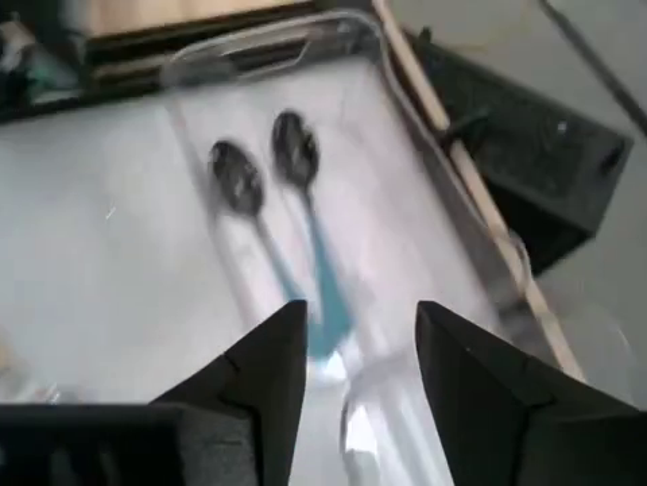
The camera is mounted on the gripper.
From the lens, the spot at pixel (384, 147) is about 422 mm away.
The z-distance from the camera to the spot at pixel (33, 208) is 370 mm.
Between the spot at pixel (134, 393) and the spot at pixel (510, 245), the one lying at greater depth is the spot at pixel (510, 245).
